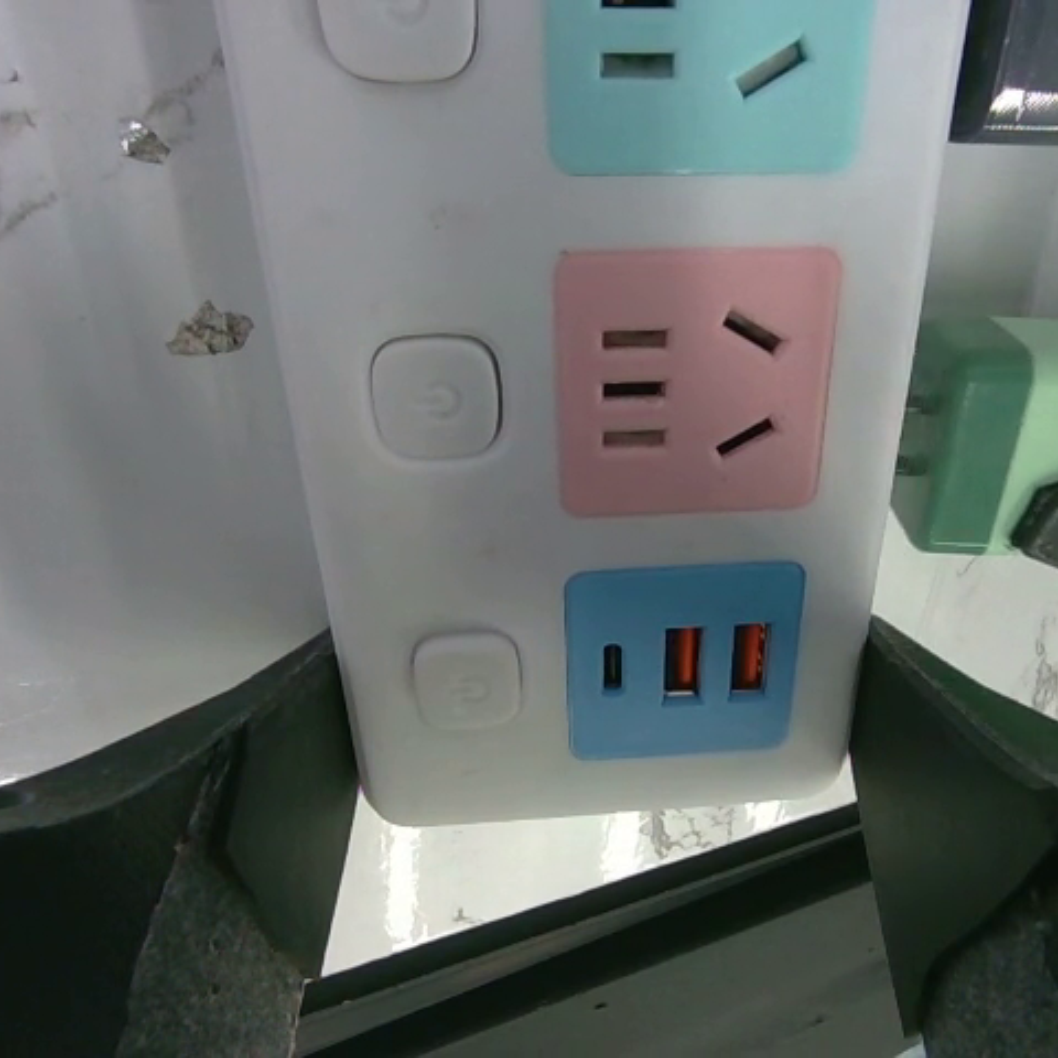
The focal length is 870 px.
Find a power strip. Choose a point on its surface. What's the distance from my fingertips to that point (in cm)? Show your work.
Where the fingertips would meet: pixel (606, 640), depth ≈ 14.9 cm
Power strip: pixel (596, 247), depth ≈ 9.6 cm
Ahead = object depth − fingertip depth = 9.6 − 14.9 = -5.3 cm
Right of the fingertips ≈ -0.1 cm
Down from the fingertips ≈ -5.0 cm
Straight-line distance = √(ahead² + right² + down²) = √((-5.3)² + (-0.1)² + (-5.0)²) = 7.3 cm
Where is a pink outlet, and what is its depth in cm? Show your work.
Position in the image: (695, 353)
Edge pixels: (558, 384), (827, 379)
Span in the image = √((827 − 558)² + (384 − 379)²) = 269 px
True span ≈ 3.3 cm
Distance = focal length × true span ÷ span in the image = 870 × 3.3 ÷ 269 = 10.7 cm
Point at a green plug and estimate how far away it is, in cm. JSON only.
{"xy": [1023, 406], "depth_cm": 14.8}
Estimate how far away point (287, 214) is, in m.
0.091
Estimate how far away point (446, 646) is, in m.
0.119
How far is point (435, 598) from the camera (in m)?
0.115
